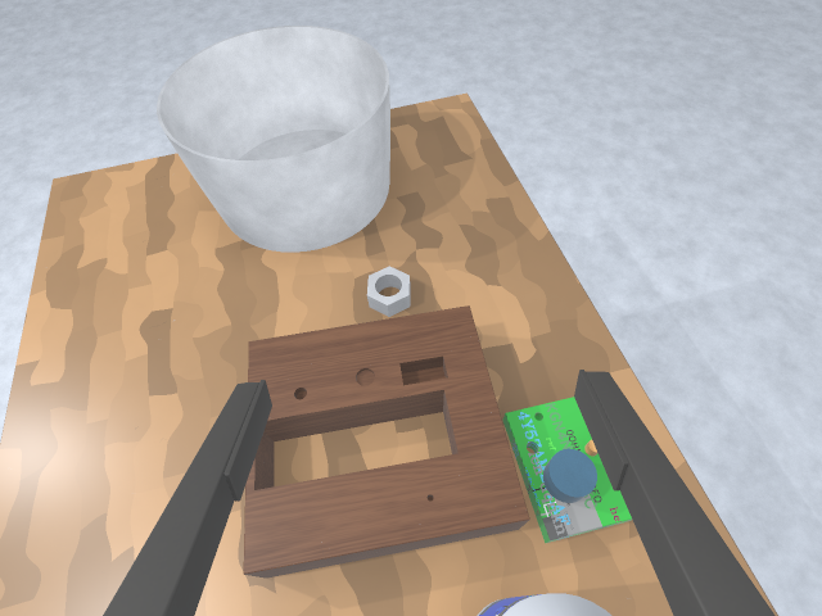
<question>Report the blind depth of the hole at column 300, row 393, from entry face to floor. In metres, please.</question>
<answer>Roughly 0.007 meters</answer>
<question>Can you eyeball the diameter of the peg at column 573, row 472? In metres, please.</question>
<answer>Roughly 0.032 meters</answer>
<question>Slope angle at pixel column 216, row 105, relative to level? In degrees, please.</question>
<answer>Roughly 86°</answer>
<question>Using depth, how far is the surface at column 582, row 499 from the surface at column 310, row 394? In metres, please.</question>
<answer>Roughly 0.209 meters</answer>
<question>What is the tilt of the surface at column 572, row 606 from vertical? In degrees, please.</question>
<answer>Roughly 25°</answer>
